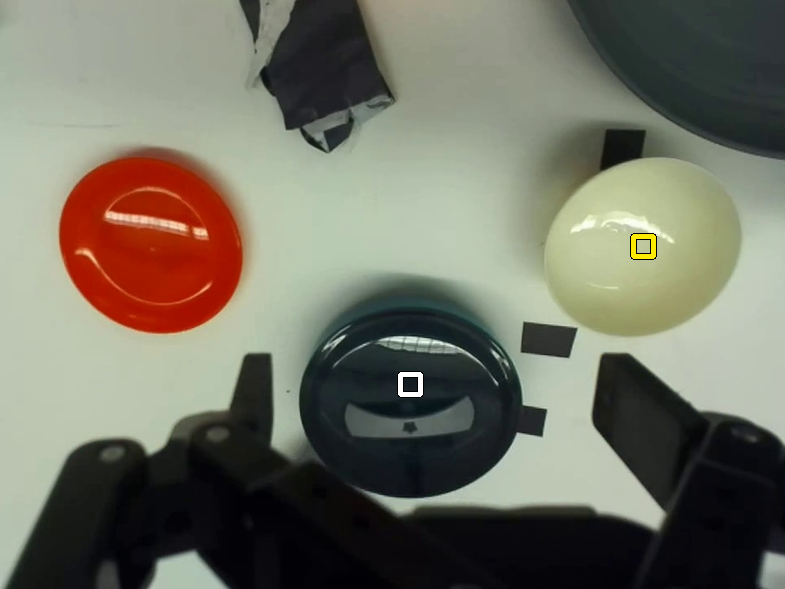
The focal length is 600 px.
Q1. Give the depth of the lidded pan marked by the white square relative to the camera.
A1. Roughly 31 centimetres from the viewpoint.

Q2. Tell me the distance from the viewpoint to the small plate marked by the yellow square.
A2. Looks like 30 centimetres.

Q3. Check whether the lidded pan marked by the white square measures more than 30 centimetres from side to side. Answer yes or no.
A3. No

